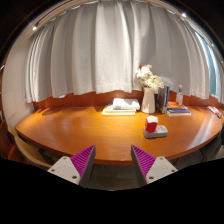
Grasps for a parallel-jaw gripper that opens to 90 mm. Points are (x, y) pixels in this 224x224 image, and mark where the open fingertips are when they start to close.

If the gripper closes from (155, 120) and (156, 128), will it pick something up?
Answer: Yes

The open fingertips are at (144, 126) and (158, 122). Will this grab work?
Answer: Yes

